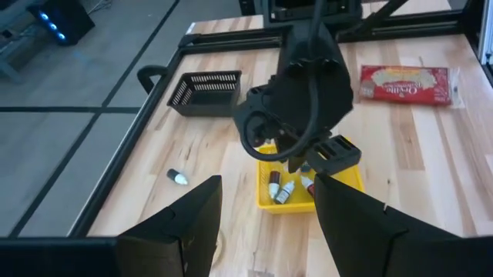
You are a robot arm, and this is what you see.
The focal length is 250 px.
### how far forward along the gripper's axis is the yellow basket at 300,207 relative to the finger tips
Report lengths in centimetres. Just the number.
21.5

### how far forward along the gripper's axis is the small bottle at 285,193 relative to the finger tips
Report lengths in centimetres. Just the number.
26.3

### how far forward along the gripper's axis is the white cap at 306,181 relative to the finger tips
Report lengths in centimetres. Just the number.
27.8

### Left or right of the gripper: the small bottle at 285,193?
right

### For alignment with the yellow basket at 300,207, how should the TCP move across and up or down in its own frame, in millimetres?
right by 67 / down by 162

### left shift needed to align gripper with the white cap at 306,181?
No.

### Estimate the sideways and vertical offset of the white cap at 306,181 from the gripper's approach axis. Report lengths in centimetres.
right by 8.9 / down by 15.5

